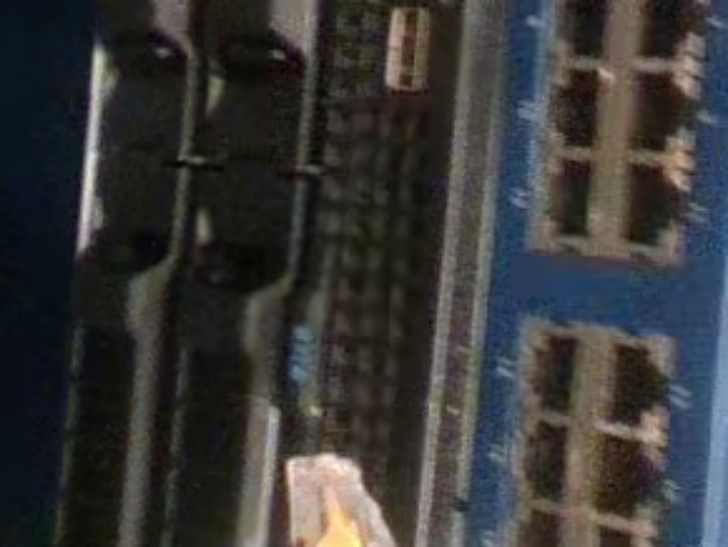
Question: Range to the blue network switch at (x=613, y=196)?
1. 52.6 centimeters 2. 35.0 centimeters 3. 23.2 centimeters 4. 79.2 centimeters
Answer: 3.

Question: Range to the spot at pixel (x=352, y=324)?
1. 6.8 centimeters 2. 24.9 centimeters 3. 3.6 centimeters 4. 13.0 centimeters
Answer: 2.

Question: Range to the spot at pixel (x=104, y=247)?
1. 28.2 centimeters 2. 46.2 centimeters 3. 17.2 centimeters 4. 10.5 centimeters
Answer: 1.

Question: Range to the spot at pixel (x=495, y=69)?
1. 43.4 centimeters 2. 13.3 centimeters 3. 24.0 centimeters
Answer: 3.

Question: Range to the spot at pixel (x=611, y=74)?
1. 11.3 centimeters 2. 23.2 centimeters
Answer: 2.

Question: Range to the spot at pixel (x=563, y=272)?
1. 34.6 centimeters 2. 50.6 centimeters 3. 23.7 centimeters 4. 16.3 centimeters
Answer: 3.

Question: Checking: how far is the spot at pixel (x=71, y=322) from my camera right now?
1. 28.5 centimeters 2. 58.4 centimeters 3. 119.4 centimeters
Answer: 1.

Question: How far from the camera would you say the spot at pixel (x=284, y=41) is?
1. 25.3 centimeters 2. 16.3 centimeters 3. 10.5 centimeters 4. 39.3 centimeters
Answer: 1.

